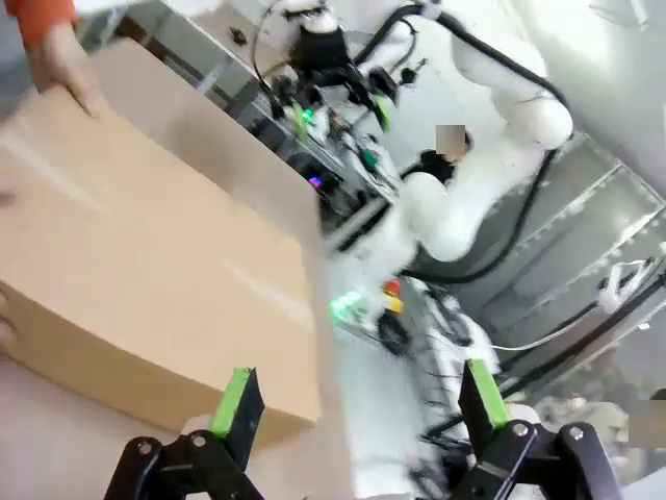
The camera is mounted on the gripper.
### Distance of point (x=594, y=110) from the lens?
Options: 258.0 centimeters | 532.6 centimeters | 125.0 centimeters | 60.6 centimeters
258.0 centimeters

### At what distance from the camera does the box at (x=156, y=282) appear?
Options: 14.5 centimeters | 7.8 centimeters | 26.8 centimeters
26.8 centimeters

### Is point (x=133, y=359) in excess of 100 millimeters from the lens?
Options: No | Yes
Yes

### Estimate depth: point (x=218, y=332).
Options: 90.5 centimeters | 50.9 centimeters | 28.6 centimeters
28.6 centimeters

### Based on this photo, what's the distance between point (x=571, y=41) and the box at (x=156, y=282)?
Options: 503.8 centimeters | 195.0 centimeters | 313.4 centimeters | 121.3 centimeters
313.4 centimeters

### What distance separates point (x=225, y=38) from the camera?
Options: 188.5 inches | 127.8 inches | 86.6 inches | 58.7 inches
58.7 inches

